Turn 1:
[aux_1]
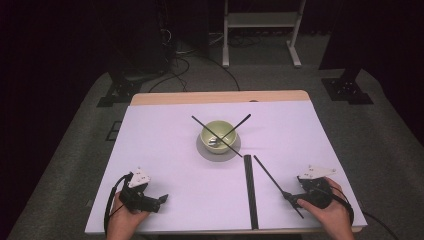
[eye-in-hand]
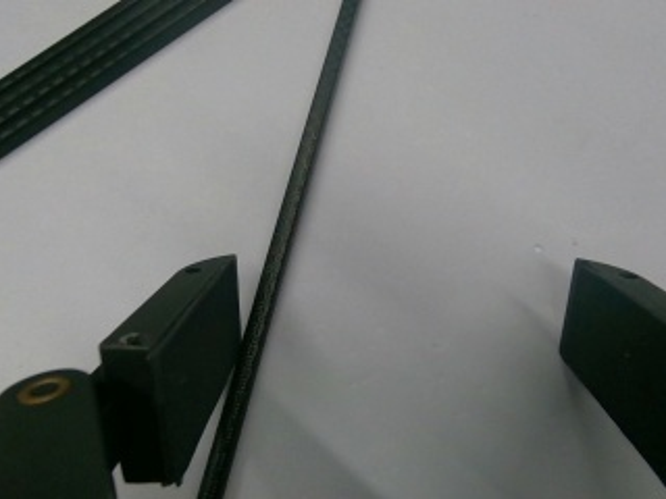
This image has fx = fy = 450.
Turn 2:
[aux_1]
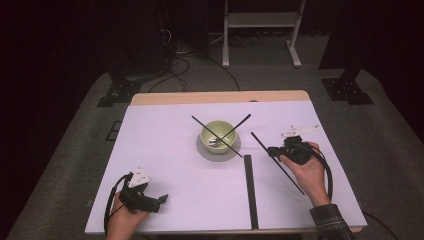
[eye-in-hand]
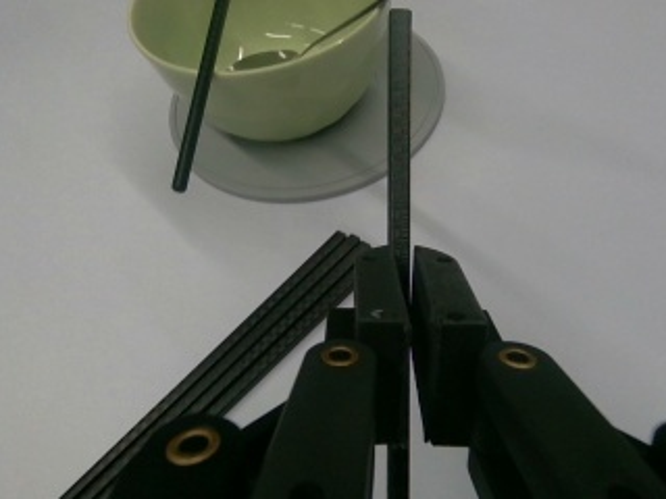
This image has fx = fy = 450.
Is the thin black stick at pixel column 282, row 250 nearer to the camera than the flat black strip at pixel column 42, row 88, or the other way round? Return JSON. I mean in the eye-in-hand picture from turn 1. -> {"estimate": "thin black stick"}
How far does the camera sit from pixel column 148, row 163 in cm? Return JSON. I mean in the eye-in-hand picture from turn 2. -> {"estimate_cm": 25.7}
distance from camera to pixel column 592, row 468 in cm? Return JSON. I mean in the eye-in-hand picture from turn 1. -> {"estimate_cm": 9.3}
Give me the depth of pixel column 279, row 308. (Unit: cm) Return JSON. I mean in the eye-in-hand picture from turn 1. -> {"estimate_cm": 11.0}
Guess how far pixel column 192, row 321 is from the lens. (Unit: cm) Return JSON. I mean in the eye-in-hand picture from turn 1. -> {"estimate_cm": 7.1}
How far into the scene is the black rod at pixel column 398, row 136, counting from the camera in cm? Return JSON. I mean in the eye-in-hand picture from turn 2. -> {"estimate_cm": 11.5}
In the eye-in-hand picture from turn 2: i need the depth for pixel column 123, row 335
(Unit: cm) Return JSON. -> {"estimate_cm": 20.5}
